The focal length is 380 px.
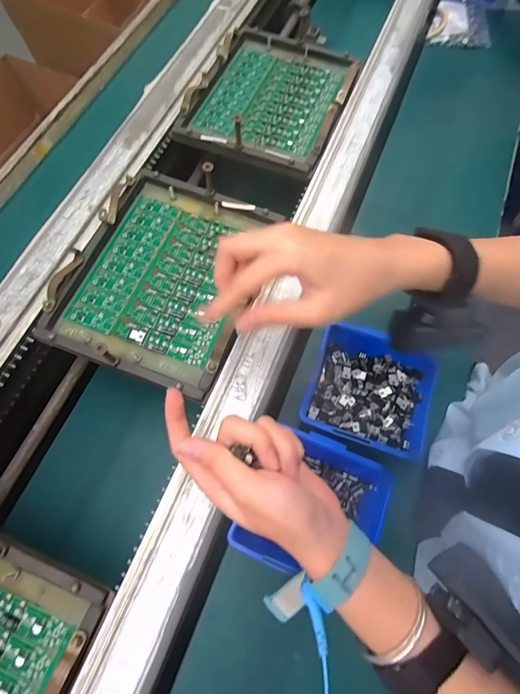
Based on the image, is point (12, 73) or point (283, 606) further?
point (12, 73)

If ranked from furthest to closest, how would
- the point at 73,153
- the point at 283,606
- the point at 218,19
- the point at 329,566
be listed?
the point at 73,153 → the point at 218,19 → the point at 283,606 → the point at 329,566

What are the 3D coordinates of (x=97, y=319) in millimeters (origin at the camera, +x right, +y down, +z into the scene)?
(-159, -26, 371)

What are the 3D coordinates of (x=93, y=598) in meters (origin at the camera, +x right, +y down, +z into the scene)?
(-0.123, 0.186, 0.279)

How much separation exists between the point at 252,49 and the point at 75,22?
0.638m

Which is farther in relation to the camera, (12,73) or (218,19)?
(12,73)

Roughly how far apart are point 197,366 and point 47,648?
0.236 metres

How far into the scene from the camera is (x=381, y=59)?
19.62 inches

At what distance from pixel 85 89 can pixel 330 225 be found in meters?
0.462

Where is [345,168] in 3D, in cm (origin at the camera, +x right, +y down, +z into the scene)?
(9.8, -20.4, 43.3)

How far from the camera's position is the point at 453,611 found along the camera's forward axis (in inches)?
8.80

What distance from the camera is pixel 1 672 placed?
26.8 centimetres

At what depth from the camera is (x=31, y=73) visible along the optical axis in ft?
3.430

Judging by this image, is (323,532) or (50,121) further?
(50,121)

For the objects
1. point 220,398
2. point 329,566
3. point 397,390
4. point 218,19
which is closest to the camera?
point 329,566

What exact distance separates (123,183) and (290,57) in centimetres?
31.0

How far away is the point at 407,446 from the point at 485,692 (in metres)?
0.199

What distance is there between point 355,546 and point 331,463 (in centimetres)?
17.1

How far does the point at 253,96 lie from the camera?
1.623 feet

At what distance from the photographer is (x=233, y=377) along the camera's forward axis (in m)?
0.341

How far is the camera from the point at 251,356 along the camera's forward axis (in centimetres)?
34.7

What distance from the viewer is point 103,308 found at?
376 millimetres

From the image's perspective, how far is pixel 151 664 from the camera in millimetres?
268
